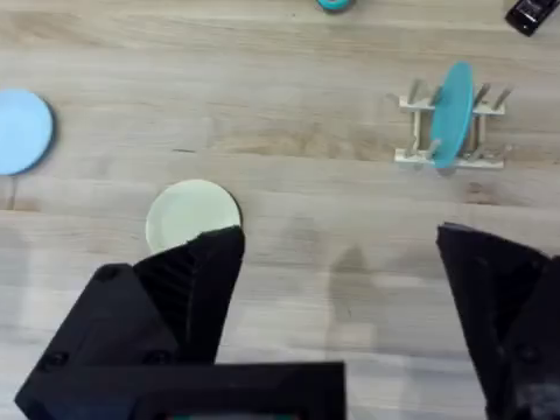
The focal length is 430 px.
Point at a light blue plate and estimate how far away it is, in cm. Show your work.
Location: (9, 121)
Opposite edges: (8, 90), (8, 174)
Size in the image = 174 - 90 = 84 px
Actual size ≈ 11.3 cm
Depth = focal length * actual size / size in the image = 430 * 11.3 / 84 = 57.8 cm
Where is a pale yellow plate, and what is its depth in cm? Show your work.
Location: (194, 209)
Opposite edges: (146, 225), (230, 196)
Size in the image = sqrt((230 - 146)^2 + (225 - 196)^2) = 89 px
Actual size ≈ 10.8 cm
Depth = focal length * actual size / size in the image = 430 * 10.8 / 89 = 52.2 cm
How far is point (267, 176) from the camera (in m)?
0.53
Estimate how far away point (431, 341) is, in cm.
48.4
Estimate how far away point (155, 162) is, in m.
0.54
